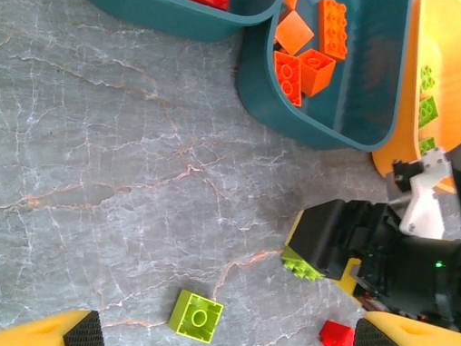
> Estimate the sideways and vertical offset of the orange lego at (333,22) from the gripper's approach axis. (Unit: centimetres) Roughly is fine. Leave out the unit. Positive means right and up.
+11, +7
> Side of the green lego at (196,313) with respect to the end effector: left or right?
left
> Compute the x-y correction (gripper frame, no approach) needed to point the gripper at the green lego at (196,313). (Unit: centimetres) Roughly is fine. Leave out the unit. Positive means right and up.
-2, -14
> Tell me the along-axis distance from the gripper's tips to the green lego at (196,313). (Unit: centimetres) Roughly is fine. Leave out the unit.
15
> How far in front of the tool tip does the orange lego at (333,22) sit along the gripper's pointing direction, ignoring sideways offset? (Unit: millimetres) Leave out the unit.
364
